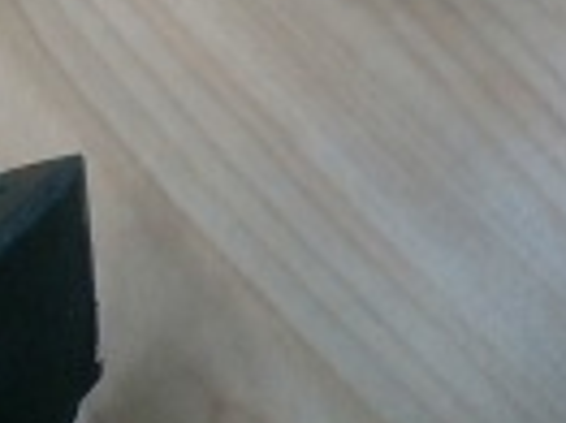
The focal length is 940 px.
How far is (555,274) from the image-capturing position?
11.1cm

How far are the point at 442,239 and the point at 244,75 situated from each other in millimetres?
36

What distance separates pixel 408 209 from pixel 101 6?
2.13 inches

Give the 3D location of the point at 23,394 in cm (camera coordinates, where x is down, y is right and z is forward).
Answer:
(1.5, -2.1, 7.9)

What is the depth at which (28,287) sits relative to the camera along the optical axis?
0.079 m

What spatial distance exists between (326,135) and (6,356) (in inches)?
2.28

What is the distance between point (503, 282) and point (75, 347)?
5.1 cm

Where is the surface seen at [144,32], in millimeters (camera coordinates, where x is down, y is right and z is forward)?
(-25, -19, 133)

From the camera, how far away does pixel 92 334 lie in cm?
9.8

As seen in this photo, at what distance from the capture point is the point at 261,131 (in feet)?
0.406

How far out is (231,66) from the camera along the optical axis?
0.423ft

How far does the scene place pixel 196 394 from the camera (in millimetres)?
108

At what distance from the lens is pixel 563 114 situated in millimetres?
121

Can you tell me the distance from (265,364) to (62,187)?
0.116 feet

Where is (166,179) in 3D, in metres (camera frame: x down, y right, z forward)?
(-0.004, -0.015, 0.122)

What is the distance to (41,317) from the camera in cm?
8.1

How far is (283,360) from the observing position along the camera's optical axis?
0.358 ft
